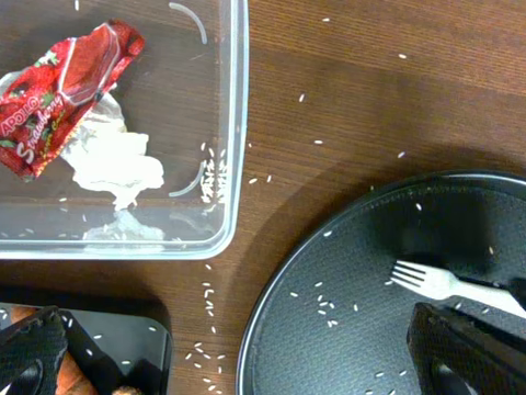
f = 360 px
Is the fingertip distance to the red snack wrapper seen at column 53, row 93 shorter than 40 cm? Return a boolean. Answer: true
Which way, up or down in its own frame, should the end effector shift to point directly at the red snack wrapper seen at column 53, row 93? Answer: up
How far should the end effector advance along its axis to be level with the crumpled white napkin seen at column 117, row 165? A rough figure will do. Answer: 17 cm
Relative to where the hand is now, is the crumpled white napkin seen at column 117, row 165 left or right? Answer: left
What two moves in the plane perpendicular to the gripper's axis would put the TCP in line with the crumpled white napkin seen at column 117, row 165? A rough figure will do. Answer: 9 cm left; 2 cm down
